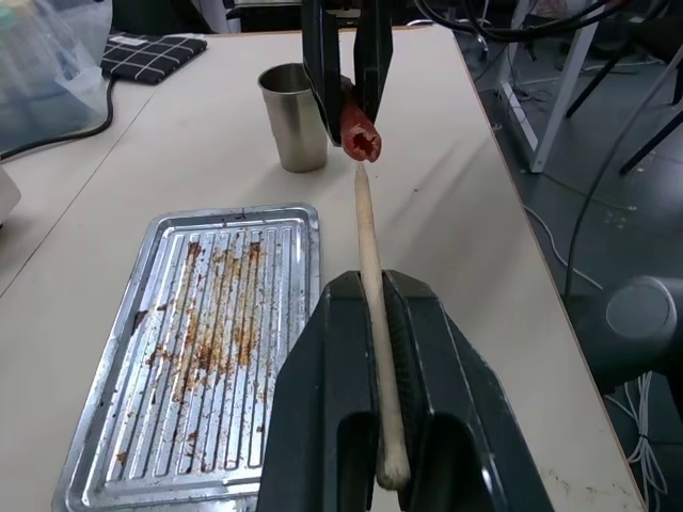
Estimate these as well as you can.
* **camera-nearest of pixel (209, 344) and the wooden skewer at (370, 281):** the wooden skewer at (370, 281)
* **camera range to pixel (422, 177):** 38.7 centimetres
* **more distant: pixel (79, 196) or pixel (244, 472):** pixel (79, 196)
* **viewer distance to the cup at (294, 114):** 36.2 centimetres
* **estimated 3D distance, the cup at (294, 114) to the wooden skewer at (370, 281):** 30.5 centimetres
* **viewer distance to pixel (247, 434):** 22.7 centimetres
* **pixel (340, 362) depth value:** 6.4 centimetres
